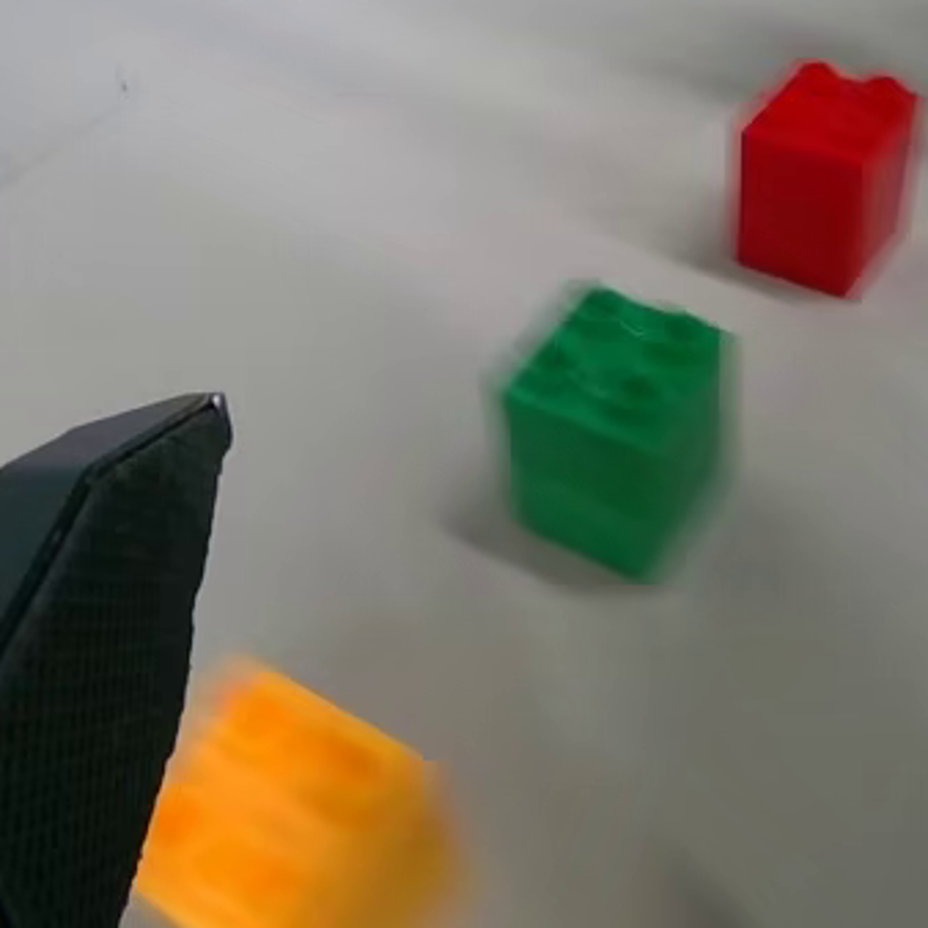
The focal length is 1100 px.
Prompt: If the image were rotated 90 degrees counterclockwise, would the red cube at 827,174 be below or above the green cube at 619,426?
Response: above

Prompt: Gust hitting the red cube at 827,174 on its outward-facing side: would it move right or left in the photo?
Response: left

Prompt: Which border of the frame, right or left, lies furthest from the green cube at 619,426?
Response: left

